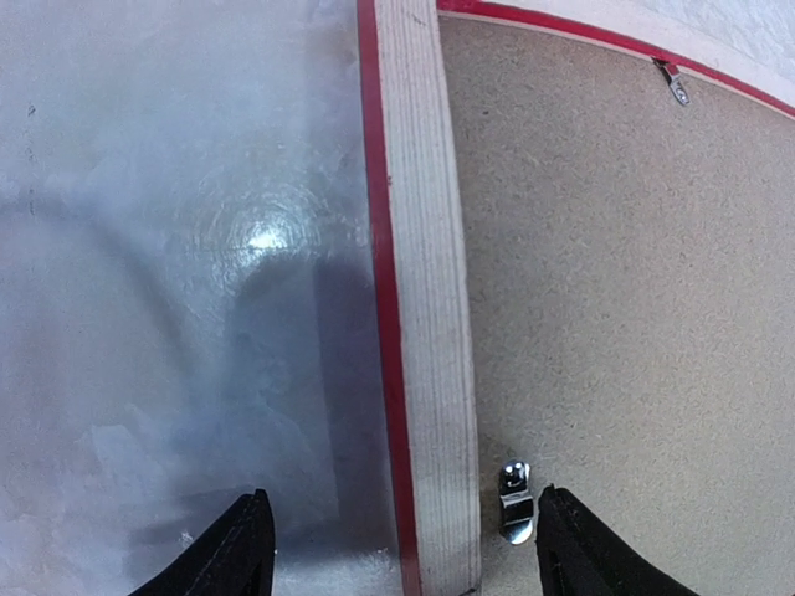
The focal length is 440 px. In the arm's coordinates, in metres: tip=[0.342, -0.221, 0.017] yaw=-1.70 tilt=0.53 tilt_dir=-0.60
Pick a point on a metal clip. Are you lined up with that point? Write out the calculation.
Metal clip: at (514, 474)
Where the gripper would land: (404, 515)
Gap right in the picture ≈ 0.027 m
Gap up in the picture ≈ 0.007 m
Picture right, in the arm's axes = (cos(yaw), sin(yaw)) = (cos(-1.70), sin(-1.70)) = (-0.129, -0.992)
Picture up, in the arm's axes = (-sin(yaw), cos(yaw)) = (0.992, -0.129)
Move = gap right × picture right + gap up × picture up = 0.027 × (-0.129, -0.992) + 0.007 × (0.992, -0.129) = (0.003, -0.028) m
Target = tip + move = (0.342, -0.221) + (0.003, -0.028) = (0.345, -0.249) m
Distance to move = √(0.003² + (-0.028)²) = 0.028 m
Lined up (within 0.02 m)? 0.028 ≥ 0.02, so no
